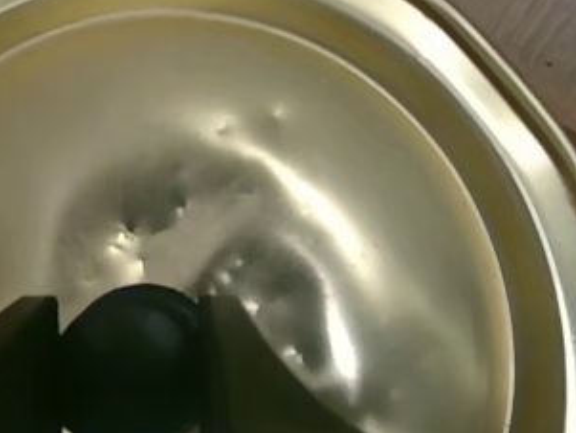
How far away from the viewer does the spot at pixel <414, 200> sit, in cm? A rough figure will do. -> 14 centimetres
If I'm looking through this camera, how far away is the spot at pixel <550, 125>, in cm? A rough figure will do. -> 14 centimetres
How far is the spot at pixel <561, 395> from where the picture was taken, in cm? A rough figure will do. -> 15 centimetres
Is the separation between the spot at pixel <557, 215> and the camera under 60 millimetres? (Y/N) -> N
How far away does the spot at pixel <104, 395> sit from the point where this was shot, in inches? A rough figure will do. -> 5 inches
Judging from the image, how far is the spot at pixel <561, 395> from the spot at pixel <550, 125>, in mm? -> 51 millimetres
